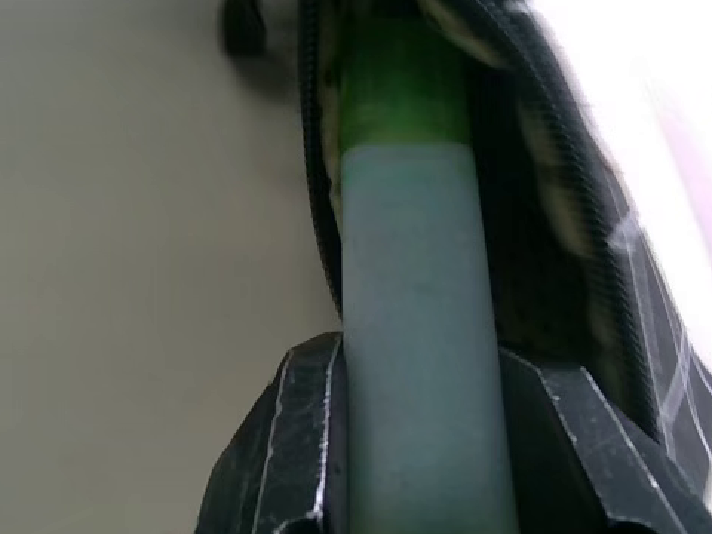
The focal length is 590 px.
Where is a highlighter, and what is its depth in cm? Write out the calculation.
Location: (423, 367)
Opposite edges: (343, 324), (492, 319)
Size in the image = √((492 − 343)² + (324 − 319)²) = 149 px
Actual size ≈ 2.3 cm
Distance from the camera = focal length × actual size / size in the image = 590 × 2.3 / 149 = 9.1 cm
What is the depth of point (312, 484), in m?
0.061
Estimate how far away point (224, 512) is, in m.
0.060
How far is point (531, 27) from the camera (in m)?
0.085
